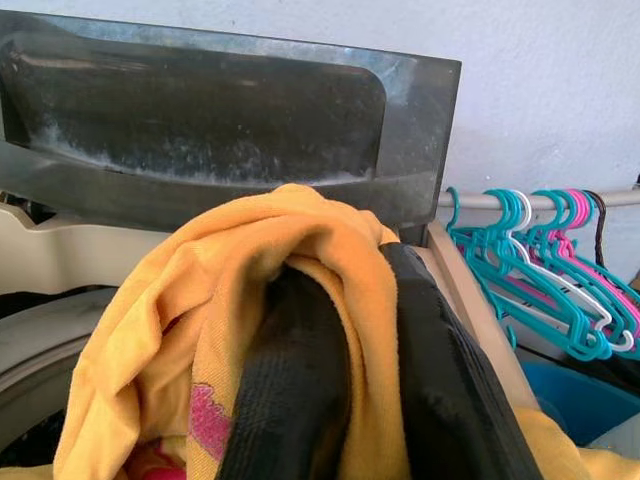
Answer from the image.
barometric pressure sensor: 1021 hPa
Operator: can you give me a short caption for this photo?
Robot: a gripper lifts laundry beside a rail of colourful hangers.
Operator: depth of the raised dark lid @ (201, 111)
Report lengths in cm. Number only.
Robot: 34.5
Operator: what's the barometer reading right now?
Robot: it's reading 1021 hPa.
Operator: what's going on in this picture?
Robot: a black gripper is holding up a yellow-orange cloth with a pink patch over what looks like an open top-loading washing machine, with plastic hangers on a rail to the right.
